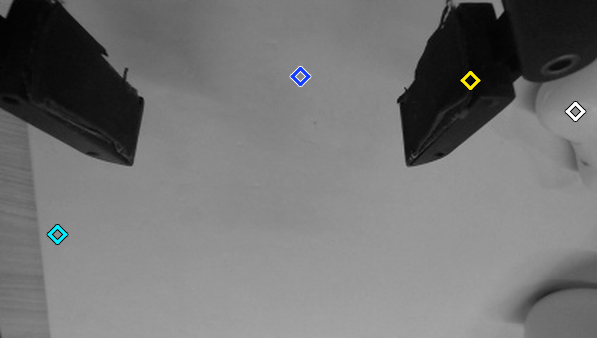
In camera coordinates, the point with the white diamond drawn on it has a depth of 5 inches.
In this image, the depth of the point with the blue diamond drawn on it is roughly 5 inches.
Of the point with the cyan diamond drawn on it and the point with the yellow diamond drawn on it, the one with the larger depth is the point with the cyan diamond drawn on it.
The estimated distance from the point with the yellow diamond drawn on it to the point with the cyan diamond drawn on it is 8 inches.
